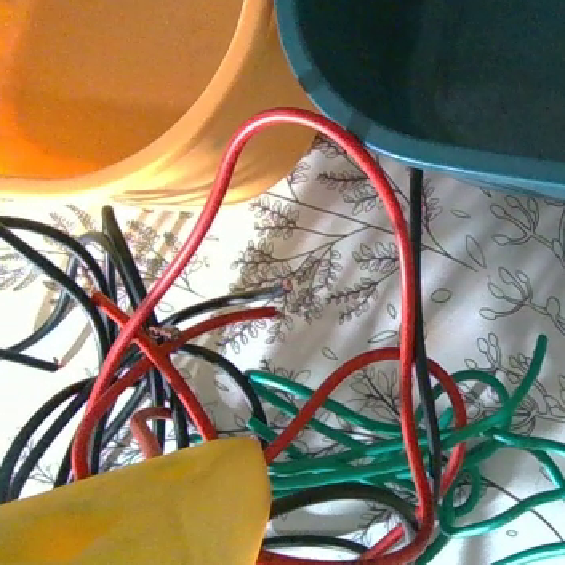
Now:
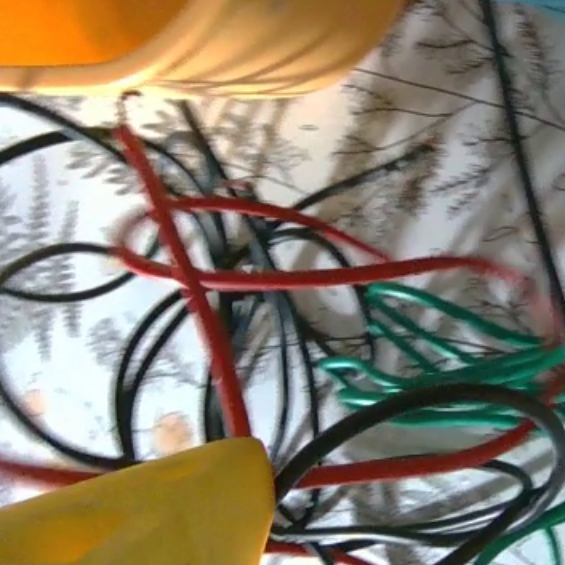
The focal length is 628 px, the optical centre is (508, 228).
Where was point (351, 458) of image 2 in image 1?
hidden
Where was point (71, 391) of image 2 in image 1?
out of view
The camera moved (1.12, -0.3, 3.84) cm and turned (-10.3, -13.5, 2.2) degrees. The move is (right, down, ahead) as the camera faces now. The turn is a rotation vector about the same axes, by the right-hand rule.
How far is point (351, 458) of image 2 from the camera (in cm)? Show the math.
Match in image 1: hidden, so can't triangulate
Depth by eye ≈ 17.7 cm
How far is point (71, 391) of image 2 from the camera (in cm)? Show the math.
Match in image 1: out of view, so can't triangulate
Depth by eye ≈ 22.6 cm
